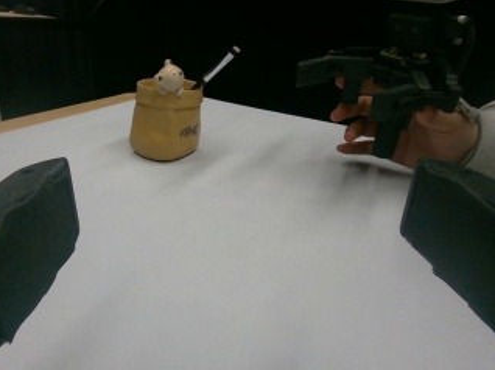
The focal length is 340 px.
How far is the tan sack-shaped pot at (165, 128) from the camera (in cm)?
38.0
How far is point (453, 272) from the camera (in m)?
0.075
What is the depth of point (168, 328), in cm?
18.4
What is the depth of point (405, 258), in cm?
25.7
